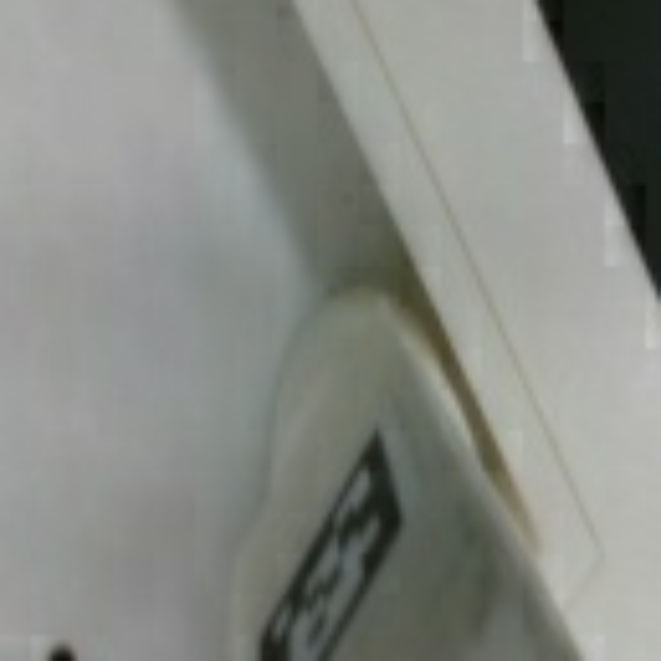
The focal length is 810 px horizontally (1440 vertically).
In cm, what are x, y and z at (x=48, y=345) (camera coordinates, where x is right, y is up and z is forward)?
(-4.9, -0.1, 14.5)

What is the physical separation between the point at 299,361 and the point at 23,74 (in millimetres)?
54

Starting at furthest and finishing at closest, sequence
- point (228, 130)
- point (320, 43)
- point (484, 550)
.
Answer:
point (228, 130)
point (320, 43)
point (484, 550)

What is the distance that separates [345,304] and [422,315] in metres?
0.01

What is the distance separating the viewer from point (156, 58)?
14.0 centimetres

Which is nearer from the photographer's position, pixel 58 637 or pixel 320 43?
pixel 320 43

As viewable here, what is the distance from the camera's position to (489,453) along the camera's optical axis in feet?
0.42

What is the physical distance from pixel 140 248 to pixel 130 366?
12mm

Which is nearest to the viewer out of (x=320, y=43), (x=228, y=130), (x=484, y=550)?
(x=484, y=550)

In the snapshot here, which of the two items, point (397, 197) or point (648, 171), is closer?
point (397, 197)

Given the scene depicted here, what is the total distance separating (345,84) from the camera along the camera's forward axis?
0.382 ft

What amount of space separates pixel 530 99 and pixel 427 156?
1.6cm

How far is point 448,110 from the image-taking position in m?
0.12

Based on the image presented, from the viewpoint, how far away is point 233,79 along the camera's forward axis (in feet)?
0.46

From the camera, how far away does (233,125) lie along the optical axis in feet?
0.47

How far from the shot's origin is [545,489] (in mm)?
126

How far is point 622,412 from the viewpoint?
0.412ft

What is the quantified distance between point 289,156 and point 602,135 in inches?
2.29

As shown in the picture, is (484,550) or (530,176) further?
(530,176)

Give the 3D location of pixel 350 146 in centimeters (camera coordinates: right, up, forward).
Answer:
(0.4, 1.9, 14.4)

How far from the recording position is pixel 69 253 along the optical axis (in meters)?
0.14

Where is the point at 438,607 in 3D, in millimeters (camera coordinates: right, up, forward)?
(9, -12, 64)

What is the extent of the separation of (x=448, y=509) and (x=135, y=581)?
0.09m
